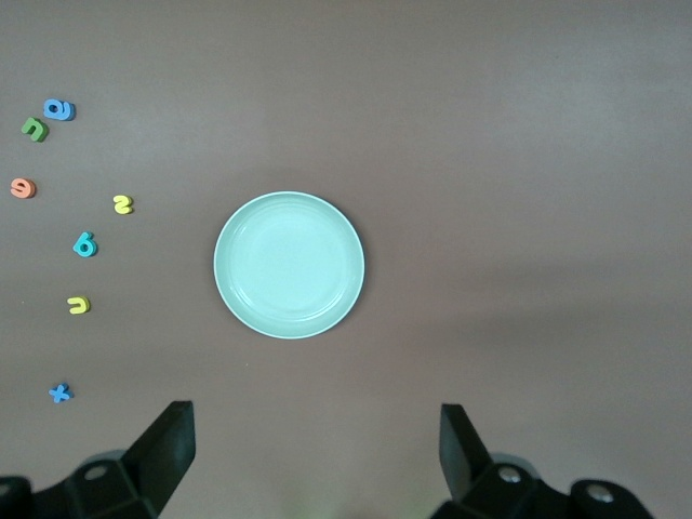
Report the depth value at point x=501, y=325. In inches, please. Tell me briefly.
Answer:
The distance from the camera to point x=501, y=325 is 23.3 inches.
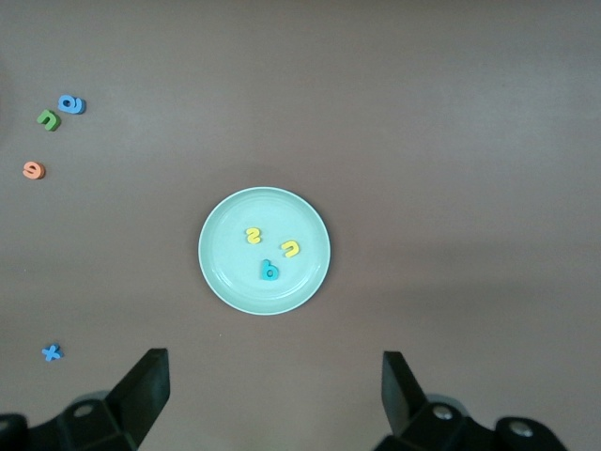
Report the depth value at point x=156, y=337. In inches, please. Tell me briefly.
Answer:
The distance from the camera to point x=156, y=337 is 23.5 inches.
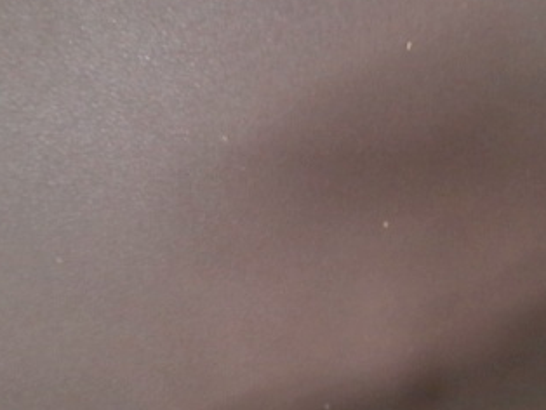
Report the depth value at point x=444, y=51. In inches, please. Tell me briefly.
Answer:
The distance from the camera to point x=444, y=51 is 5.9 inches.
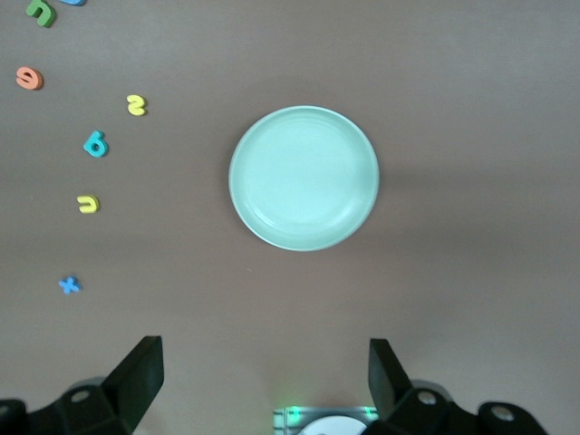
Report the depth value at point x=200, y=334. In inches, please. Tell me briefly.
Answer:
The distance from the camera to point x=200, y=334 is 22.8 inches.
